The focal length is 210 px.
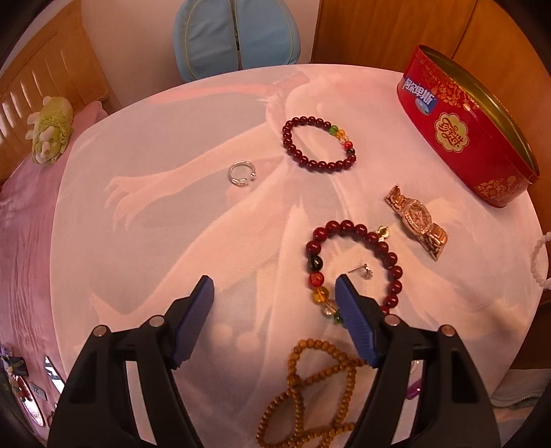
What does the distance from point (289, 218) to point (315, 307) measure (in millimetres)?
61

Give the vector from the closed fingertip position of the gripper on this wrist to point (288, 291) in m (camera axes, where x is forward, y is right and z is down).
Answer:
(-0.005, 0.009, 0.005)

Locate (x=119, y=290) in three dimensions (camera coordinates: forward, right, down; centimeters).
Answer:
(11.9, -11.2, 4.7)

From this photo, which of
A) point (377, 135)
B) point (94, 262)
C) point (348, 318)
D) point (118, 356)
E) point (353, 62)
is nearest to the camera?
point (118, 356)

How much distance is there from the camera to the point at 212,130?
17.3cm

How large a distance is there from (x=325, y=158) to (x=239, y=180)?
2.84 inches

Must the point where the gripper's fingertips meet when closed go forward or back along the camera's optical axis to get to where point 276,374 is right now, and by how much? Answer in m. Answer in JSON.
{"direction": "back", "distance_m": 0.025}

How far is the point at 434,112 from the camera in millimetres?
158

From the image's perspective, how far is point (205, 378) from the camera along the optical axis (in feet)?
0.334

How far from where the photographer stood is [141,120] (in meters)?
0.182

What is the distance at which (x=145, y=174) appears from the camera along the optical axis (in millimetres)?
155

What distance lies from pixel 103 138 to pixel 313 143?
0.787 feet

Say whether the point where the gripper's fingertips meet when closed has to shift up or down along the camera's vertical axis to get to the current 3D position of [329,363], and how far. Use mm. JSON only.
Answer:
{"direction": "down", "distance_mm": 50}

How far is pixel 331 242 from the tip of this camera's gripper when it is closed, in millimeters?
46

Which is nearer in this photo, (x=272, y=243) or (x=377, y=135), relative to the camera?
(x=272, y=243)

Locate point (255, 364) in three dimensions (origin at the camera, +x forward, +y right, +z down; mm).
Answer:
(107, -11, 83)

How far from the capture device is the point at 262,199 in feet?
0.486

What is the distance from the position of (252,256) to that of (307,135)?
116mm

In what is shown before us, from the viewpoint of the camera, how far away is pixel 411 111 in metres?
0.193

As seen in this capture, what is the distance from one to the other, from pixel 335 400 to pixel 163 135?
0.259 m

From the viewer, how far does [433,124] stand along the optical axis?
16.6cm

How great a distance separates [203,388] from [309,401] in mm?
67

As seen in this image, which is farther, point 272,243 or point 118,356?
point 272,243

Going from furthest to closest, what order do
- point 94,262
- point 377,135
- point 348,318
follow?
point 377,135 → point 94,262 → point 348,318

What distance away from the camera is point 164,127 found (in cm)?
17.6

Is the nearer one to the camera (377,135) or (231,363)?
(231,363)

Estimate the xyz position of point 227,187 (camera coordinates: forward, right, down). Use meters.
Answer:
(0.151, -0.034, -0.028)
